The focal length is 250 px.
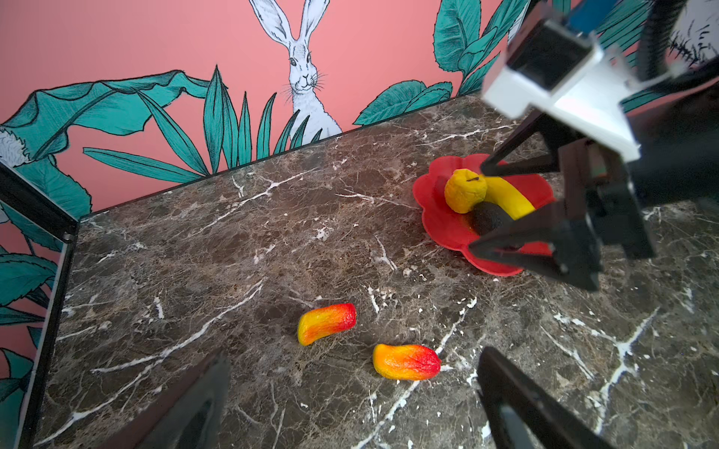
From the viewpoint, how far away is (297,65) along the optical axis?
0.511m

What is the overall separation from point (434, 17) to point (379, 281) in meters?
0.572

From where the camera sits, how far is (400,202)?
0.500 meters

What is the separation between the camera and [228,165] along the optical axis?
0.572 m

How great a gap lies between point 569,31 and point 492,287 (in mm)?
339

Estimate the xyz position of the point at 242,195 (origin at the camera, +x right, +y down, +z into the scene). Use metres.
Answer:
(-0.231, -0.043, 0.521)

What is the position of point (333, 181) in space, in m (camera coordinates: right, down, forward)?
(-0.045, -0.073, 0.542)

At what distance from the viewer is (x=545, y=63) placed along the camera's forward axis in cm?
13.5

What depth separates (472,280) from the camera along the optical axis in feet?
1.302

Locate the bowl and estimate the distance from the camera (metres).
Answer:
(435, 229), 0.427 metres

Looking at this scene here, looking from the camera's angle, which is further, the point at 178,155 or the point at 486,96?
the point at 178,155

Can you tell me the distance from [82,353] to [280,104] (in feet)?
1.627

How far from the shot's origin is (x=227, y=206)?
502 millimetres

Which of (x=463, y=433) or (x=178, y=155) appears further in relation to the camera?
(x=178, y=155)

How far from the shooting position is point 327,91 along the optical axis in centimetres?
57.2

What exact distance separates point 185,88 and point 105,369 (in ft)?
1.383

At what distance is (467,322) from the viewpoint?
1.174 feet

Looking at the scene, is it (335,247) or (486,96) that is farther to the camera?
(335,247)
